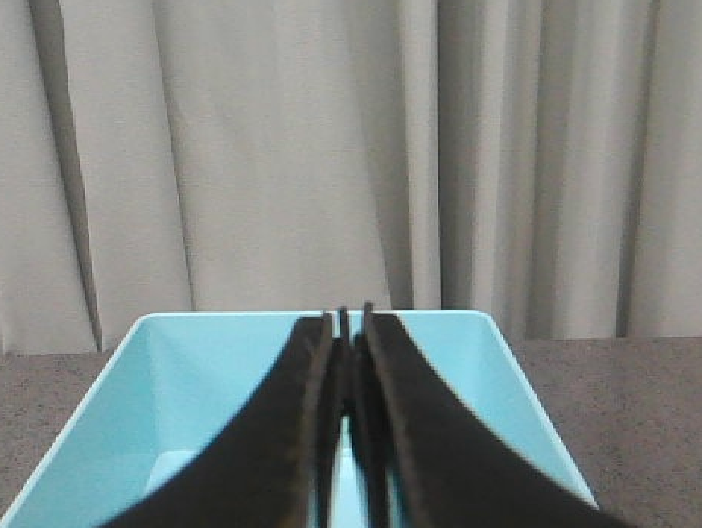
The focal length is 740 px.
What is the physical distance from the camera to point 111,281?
26.59 inches

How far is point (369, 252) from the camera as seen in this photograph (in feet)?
2.275

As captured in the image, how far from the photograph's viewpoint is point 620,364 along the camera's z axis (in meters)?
0.682

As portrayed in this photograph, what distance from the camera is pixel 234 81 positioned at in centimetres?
64.4

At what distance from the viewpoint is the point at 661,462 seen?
1.757 feet

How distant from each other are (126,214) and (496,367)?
0.356 metres

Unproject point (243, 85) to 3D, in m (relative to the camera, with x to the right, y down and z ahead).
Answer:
(-0.095, -0.157, 0.645)

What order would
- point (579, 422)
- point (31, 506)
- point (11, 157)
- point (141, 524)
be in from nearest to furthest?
1. point (141, 524)
2. point (31, 506)
3. point (579, 422)
4. point (11, 157)

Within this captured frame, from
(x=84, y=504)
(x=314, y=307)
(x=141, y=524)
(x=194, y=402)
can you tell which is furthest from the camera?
(x=314, y=307)

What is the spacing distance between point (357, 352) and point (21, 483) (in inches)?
18.29

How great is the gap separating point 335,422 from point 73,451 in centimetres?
30.3

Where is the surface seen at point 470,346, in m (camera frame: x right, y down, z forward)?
(0.082, 0.056, 0.521)

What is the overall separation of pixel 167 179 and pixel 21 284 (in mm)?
162

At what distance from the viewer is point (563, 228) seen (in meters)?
0.714

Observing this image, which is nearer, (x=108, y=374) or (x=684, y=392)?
(x=108, y=374)

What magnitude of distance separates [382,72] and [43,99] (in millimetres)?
294

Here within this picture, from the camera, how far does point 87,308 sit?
2.274 feet

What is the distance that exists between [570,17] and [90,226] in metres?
0.465

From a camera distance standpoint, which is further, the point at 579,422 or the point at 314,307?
the point at 314,307

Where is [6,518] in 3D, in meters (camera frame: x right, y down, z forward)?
(-0.138, 0.101, 0.311)

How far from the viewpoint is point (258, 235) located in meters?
0.690

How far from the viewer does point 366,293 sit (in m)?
0.707

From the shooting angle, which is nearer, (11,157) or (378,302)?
(11,157)
